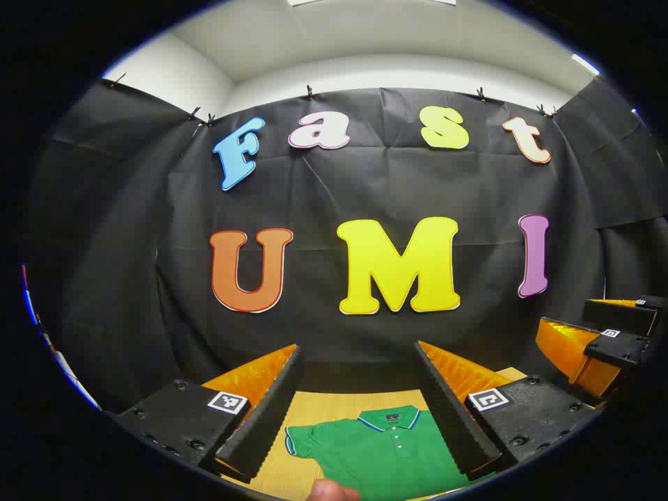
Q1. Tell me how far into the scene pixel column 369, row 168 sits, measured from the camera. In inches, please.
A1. Somewhere near 25.0 in.

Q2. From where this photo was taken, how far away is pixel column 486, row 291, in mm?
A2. Approximately 532 mm.

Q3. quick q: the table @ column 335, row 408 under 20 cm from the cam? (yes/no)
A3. No.

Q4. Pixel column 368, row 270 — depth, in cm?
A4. 59.2 cm.

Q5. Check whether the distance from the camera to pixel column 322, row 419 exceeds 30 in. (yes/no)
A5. No.

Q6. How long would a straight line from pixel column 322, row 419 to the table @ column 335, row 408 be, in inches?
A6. I get 2.8 in.

